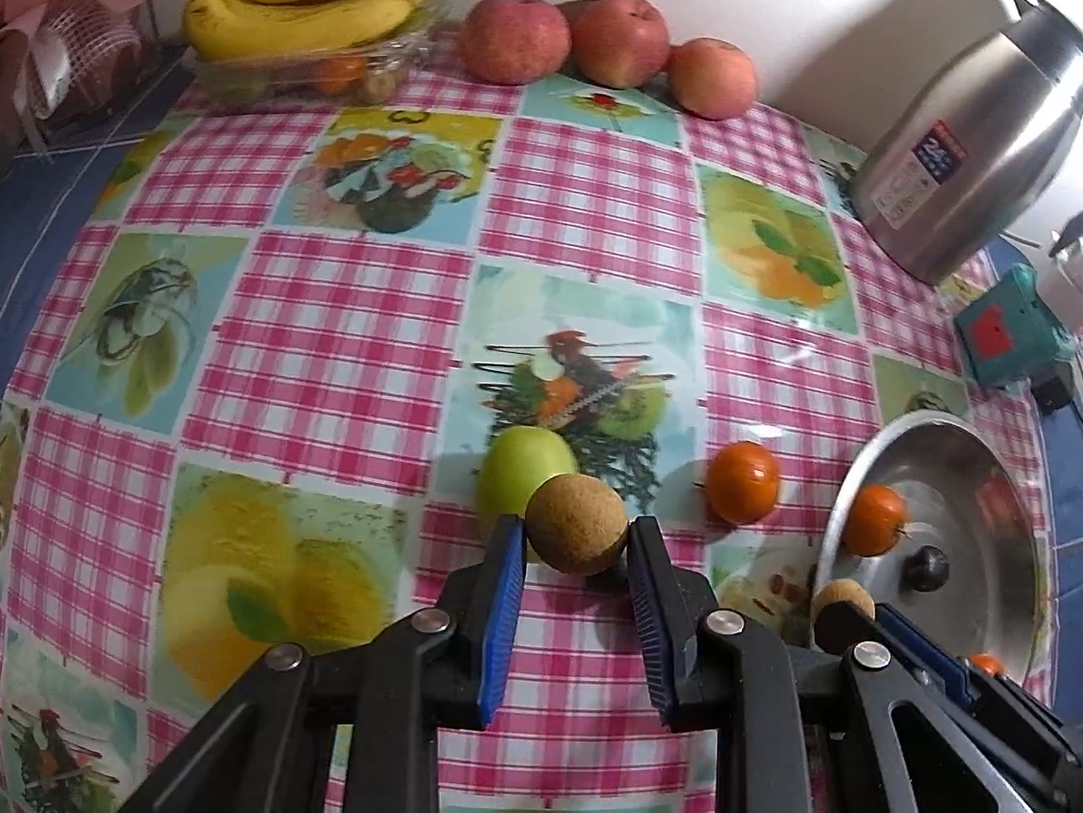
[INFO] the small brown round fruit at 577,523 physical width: 0.025 m
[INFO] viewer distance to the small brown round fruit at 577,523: 0.115 m
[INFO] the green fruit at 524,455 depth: 0.171 m
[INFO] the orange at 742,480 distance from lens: 0.191 m
